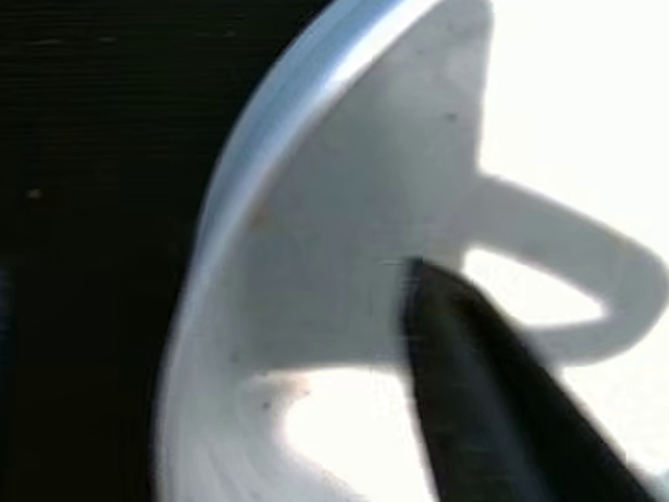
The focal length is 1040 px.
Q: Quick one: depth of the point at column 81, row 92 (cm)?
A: About 13.1 centimeters
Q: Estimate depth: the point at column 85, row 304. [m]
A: About 0.144 meters
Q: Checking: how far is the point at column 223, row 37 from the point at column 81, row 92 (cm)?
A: About 2.0 centimeters
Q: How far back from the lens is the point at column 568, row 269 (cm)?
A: About 15.9 centimeters
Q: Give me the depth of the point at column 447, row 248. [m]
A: About 0.151 meters
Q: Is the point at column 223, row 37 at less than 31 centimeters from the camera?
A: Yes
